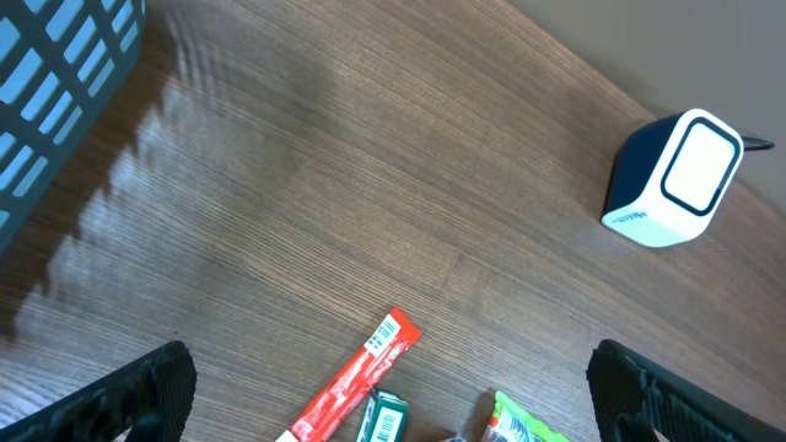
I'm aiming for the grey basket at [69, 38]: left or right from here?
left
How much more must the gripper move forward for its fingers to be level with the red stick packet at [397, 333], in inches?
7.4
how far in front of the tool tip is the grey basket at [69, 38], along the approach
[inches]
5.8
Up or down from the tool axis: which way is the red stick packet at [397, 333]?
down
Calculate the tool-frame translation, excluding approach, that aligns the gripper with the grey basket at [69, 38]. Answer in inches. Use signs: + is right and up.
(-6.4, 2.7)
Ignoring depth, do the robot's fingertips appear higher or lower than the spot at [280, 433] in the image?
higher
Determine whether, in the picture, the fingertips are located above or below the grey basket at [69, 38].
below
